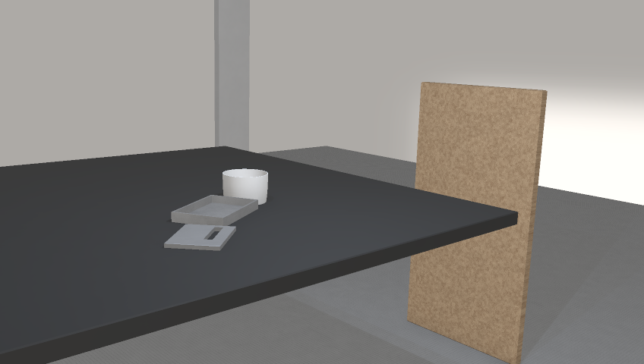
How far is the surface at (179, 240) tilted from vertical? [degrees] 90 degrees
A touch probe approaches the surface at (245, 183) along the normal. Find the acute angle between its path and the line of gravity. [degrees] 89 degrees
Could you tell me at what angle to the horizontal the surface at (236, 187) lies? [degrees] 88 degrees
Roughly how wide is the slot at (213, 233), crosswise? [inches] 0.6 inches
